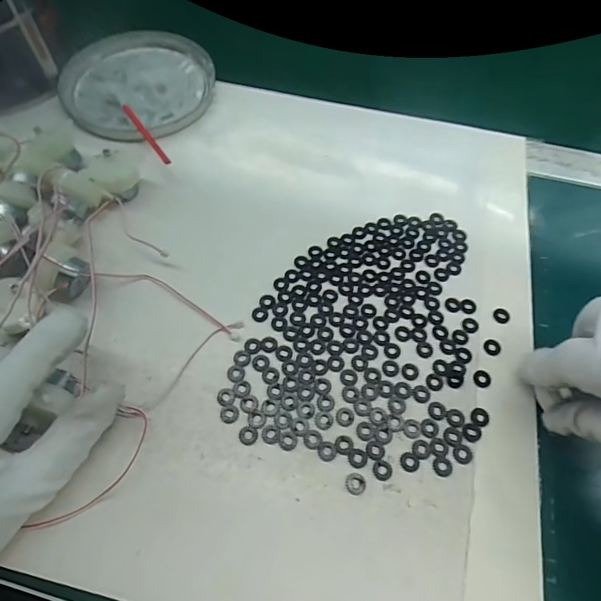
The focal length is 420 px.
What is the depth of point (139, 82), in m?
0.374
